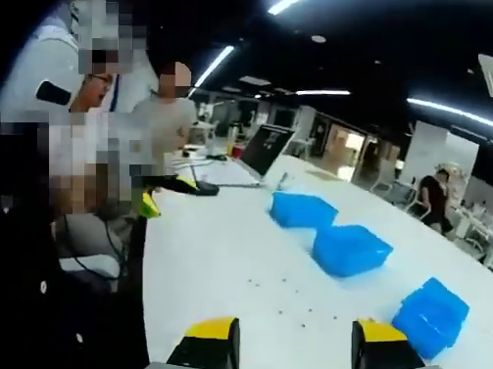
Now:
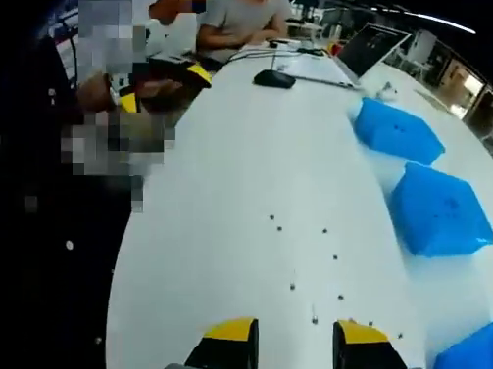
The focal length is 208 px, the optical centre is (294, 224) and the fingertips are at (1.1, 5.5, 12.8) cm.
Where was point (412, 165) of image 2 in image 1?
[320, 228]
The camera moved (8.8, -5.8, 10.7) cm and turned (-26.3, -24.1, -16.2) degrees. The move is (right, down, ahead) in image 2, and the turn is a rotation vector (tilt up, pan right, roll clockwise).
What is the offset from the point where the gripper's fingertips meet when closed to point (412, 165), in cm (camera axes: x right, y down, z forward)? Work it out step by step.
Match in image 1: (320, 228)
Lens distortion: too large to triangulate
Depth by eye ≈ 24.1 cm
Right of the camera ≈ 16.0 cm
Down from the camera ≈ -8.0 cm
Offset = (right, down, depth) - fingertips = (16.0, -8.0, 24.1) - (1.1, 5.5, 12.8) = (14.9, -13.5, 11.3) cm
Is that point where the fingertips would close? no
